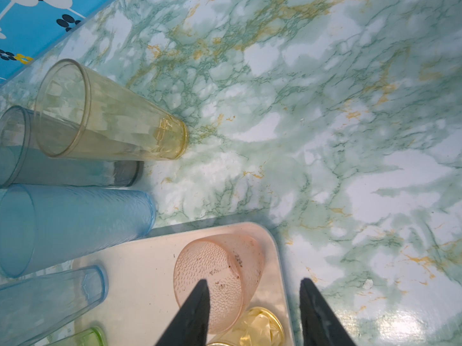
Should the camera swing right or left to bring the tall amber faceted tumbler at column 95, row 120 toward the centre of the view?
Answer:
Left
Rotating the image by a half turn, which half holds the tall amber faceted tumbler, left or right?
Answer:
Right
